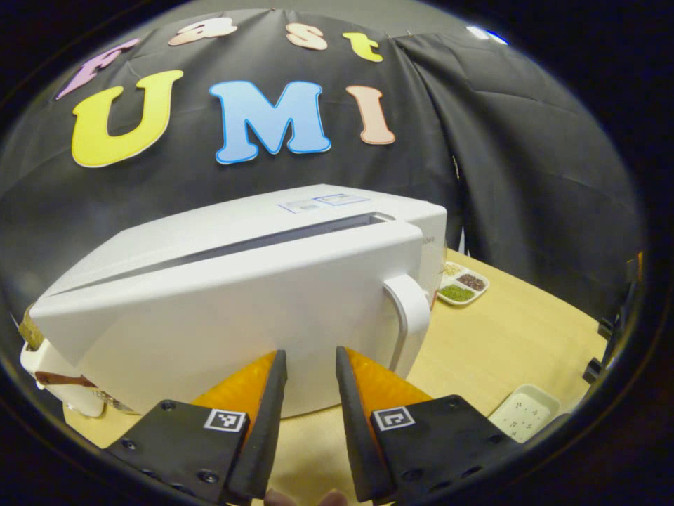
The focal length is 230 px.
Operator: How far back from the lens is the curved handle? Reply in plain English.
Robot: The camera sees the curved handle at a depth of 5.5 inches.
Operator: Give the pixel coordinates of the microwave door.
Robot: (253, 317)
